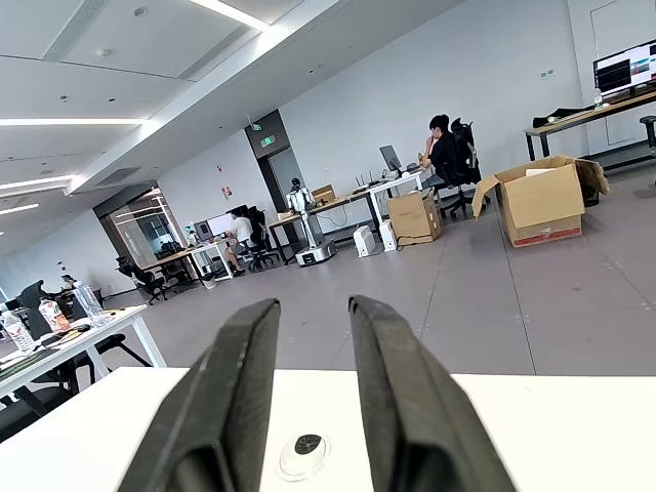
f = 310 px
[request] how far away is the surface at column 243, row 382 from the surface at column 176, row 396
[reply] Approx. 0.5 inches.
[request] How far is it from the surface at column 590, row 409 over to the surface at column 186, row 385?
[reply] Approx. 13.1 inches.
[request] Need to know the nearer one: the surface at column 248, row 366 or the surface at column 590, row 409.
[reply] The surface at column 248, row 366.
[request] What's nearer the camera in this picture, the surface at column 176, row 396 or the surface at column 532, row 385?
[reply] The surface at column 176, row 396.
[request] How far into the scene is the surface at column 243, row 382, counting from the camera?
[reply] Approx. 2.5 inches.
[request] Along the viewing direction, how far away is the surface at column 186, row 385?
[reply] Approx. 2.4 inches.
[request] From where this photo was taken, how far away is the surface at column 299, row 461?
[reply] Approx. 11.7 inches.
